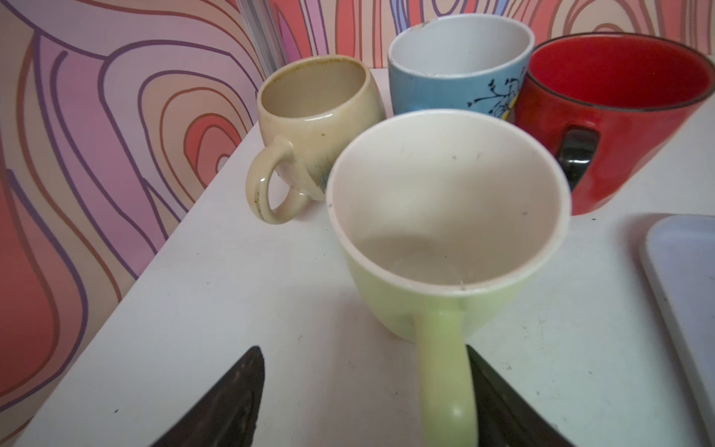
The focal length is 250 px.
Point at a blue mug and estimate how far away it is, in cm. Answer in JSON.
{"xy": [458, 61], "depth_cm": 18.1}
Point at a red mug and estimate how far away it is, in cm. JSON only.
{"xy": [614, 89], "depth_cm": 17.4}
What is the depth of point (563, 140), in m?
0.128
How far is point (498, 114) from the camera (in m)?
0.146
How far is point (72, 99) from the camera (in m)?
0.213
